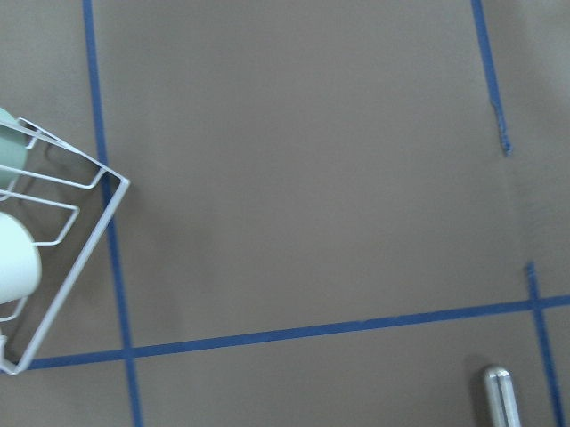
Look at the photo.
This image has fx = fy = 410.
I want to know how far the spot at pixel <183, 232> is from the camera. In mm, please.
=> 430 mm.
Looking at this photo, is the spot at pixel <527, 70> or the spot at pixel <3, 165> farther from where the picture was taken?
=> The spot at pixel <527, 70>.
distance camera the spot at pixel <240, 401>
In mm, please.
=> 414 mm.
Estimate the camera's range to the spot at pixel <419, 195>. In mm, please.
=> 412 mm.
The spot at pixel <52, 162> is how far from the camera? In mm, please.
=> 448 mm.
